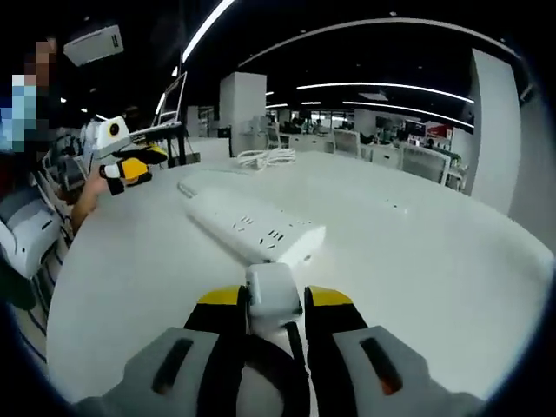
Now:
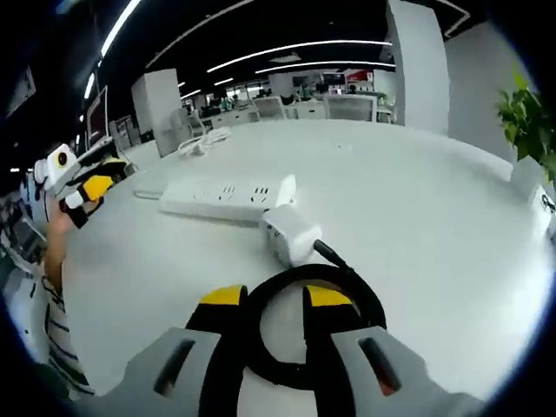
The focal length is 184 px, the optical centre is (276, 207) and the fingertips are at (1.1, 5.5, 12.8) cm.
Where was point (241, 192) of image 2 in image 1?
[255, 228]
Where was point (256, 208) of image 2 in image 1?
[259, 251]
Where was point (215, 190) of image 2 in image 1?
[235, 215]
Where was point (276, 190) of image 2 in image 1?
[292, 240]
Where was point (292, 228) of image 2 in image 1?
[269, 297]
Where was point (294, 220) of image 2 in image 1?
[279, 287]
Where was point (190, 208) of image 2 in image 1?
[207, 222]
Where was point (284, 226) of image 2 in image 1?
[262, 290]
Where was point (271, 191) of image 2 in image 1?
[285, 239]
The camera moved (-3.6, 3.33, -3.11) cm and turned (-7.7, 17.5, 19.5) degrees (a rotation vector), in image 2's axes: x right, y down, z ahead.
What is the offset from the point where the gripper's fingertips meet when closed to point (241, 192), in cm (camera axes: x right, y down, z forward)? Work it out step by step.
In image 1: (255, 228)
Lens distortion: small
With the camera's turn undone = (255, 228) rotated by (7.7, -17.5, -19.5) degrees = (200, 220)
Parallax in x = 200 - 241 = -41 px
Pixels from centre = 200 - 276 = -76 px
Depth = (focal length * move right - pixels from centre * move ahead) / parallax = (184 * (-3.6) - (-76) * (-3.11)) / (-41) = (-662.4 - 236.36) / (-41) = -898.76 / (-41) = 21.9 cm
Right of the camera: about -4.3 cm
Down from the camera: about -1.9 cm
Offset = (right, down, depth) - fingertips = (-4.3, -1.9, 21.9) - (1.1, 5.5, 12.8) = (-5.4, -7.4, 9.1) cm
Would the fingertips close on that exact spot? no
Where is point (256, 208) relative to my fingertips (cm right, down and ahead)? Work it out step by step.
In image 1: (259, 251)
Lens distortion: small
With the camera's turn undone = (259, 251) rotated by (7.7, -17.5, -19.5) degrees = (214, 241)
Parallax in x = 214 - 256 = -42 px
Pixels from centre = 214 - 276 = -62 px
Depth = (focal length * move right - pixels from centre * move ahead) / parallax = (184 * (-3.6) - (-62) * (-3.11)) / (-42) = (-662.4 - 192.82) / (-42) = -855.22 / (-42) = 20.4 cm
Right of the camera = (x - centre x) * depth / focal length = (256 - 276) * 20.4 / 184 = -2.2 cm
Down from the camera = (y - centre y) * depth / focal length = (208 - 207) * 20.4 / 184 = 0.1 cm
Offset = (right, down, depth) - fingertips = (-2.2, 0.1, 20.4) - (1.1, 5.5, 12.8) = (-3.3, -5.4, 7.6) cm
Would the fingertips close on that exact spot? no
